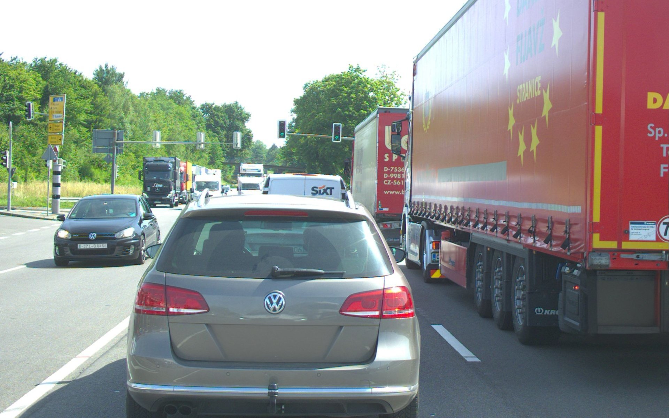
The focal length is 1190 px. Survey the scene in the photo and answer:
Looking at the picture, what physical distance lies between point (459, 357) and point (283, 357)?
4.81 metres

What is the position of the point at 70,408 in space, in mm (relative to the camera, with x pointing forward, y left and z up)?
(8172, 1793, -1387)

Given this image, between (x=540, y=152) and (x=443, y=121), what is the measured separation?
8135mm

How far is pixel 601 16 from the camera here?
8.80 m

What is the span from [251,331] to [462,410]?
251 cm

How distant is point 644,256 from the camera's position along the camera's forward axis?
28.6 ft

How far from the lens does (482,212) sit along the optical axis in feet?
48.3

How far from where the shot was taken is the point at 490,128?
555 inches

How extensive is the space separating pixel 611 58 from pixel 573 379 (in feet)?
8.24

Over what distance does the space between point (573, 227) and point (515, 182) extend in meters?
2.61

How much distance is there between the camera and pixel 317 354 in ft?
21.1

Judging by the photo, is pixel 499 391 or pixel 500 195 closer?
pixel 499 391

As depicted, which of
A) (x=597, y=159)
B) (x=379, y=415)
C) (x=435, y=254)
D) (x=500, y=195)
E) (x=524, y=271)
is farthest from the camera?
(x=435, y=254)

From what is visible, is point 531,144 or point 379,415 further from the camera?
point 531,144

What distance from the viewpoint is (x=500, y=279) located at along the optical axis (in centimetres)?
1376

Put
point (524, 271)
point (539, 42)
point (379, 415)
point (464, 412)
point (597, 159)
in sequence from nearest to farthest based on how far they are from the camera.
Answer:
point (379, 415)
point (464, 412)
point (597, 159)
point (539, 42)
point (524, 271)

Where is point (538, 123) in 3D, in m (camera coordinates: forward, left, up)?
(11.12, -1.92, 0.75)

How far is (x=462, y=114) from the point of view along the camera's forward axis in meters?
16.5

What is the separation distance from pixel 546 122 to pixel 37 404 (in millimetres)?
5139

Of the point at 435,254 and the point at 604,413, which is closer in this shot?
the point at 604,413

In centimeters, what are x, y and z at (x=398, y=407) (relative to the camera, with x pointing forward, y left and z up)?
(640, -36, -108)

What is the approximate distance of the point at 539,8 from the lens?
11293 millimetres

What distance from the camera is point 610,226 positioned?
8.76 meters
